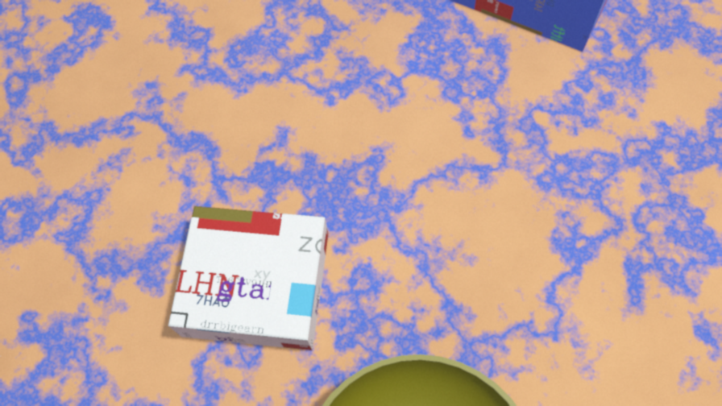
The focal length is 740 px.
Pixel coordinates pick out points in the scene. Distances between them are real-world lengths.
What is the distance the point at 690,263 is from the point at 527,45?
0.605 feet

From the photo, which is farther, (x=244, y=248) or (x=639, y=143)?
(x=639, y=143)

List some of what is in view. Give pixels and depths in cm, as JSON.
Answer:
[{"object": "box", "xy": [251, 278], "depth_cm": 43.2}]

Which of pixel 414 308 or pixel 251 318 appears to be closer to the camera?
pixel 251 318

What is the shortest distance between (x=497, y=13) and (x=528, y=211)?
0.150 meters

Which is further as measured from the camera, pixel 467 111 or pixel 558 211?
pixel 467 111

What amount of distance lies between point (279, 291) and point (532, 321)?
0.504 ft

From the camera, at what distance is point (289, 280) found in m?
0.431

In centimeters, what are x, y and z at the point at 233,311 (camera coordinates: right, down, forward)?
(-7.3, 6.2, 42.5)

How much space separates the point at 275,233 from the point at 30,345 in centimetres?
16.7

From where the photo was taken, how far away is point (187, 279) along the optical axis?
43.4 cm

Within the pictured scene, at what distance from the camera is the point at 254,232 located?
0.444m

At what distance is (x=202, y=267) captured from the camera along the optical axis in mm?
436

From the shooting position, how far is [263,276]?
1.419ft

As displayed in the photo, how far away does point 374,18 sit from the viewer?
537 mm

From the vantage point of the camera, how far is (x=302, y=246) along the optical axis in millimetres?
439

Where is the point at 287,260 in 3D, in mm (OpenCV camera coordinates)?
(-43, 34, 436)

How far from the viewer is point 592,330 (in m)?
0.443
